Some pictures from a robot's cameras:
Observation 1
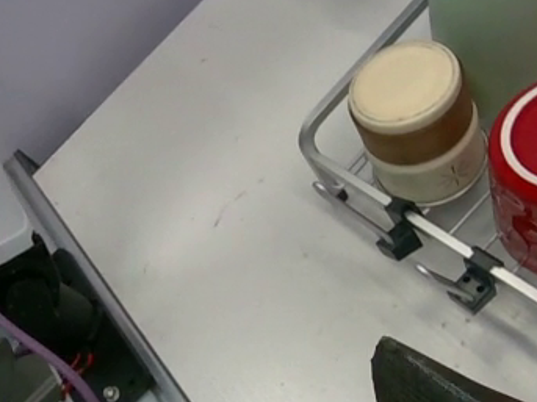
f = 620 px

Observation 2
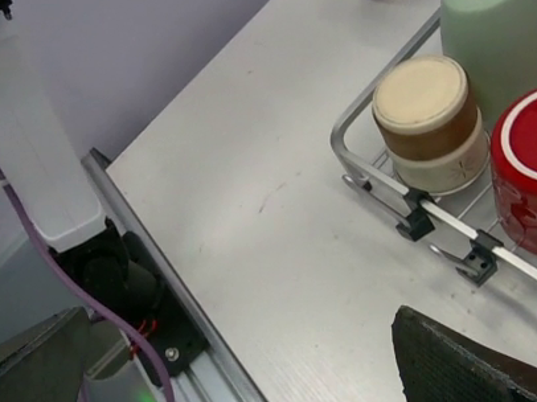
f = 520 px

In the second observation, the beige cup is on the right.
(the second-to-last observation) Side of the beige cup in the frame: right.
